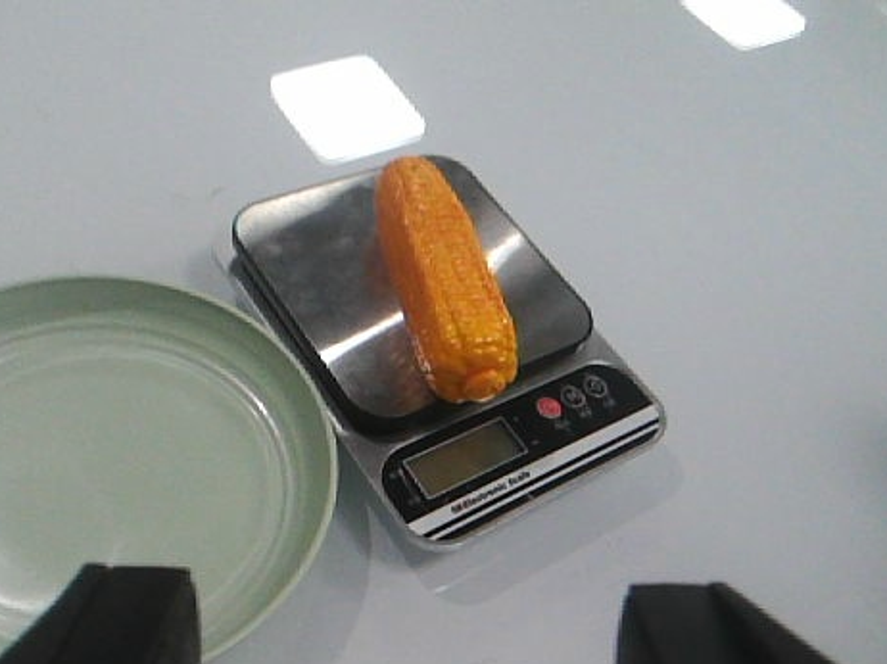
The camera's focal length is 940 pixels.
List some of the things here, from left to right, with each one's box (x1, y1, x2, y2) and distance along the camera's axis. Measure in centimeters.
digital kitchen scale: [230, 157, 664, 549], 44.4 cm
orange toy corn: [376, 157, 518, 403], 38.6 cm

